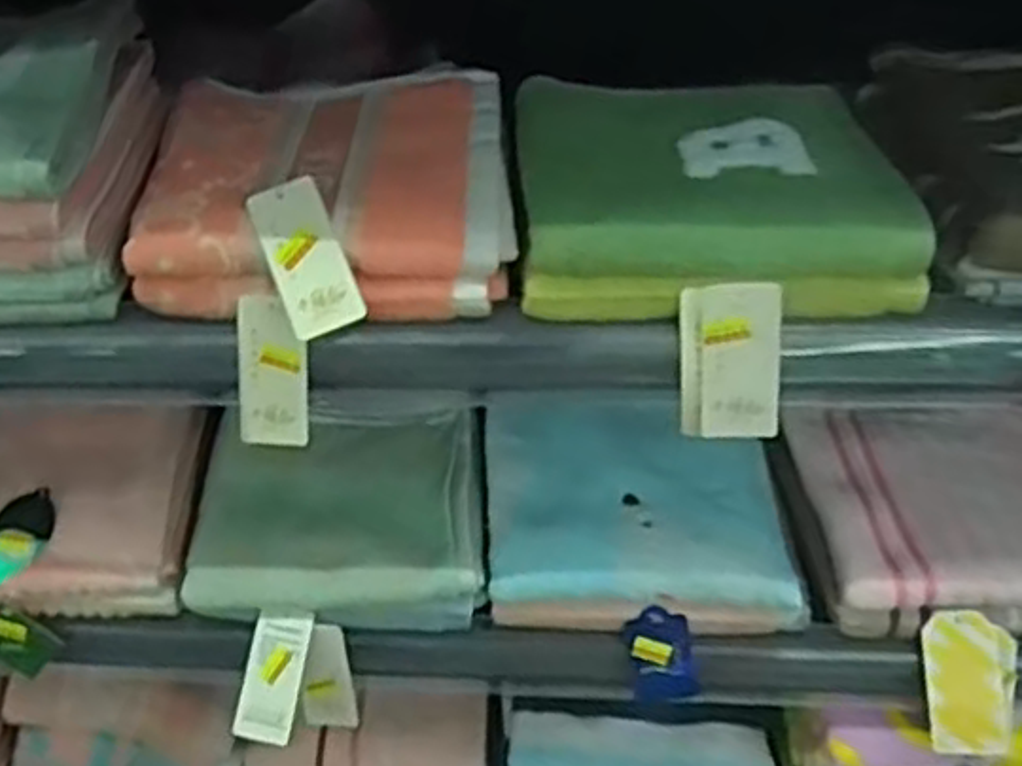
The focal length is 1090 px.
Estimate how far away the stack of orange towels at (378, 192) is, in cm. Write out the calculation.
Edges: (130, 217), (513, 214)
Actual span ≈ 20.9 cm
Span in the image = √((513 − 130)² + (217 − 214)²) = 383 px
Distance = focal length × actual span / span in the image = 1090 × 20.9 / 383 = 59.5 cm
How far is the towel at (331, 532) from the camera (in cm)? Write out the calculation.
Edges: (191, 534), (484, 534)
Actual span ≈ 19.7 cm
Span in the image = 484 − 191 = 293 px
Distance = focal length × actual span / span in the image = 1090 × 19.7 / 293 = 73.3 cm
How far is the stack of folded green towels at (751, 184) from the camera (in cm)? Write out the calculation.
Edges: (521, 202), (923, 202)
Actual span ≈ 20.8 cm
Span in the image = 923 − 521 = 402 px
Distance = focal length × actual span / span in the image = 1090 × 20.8 / 402 = 56.4 cm
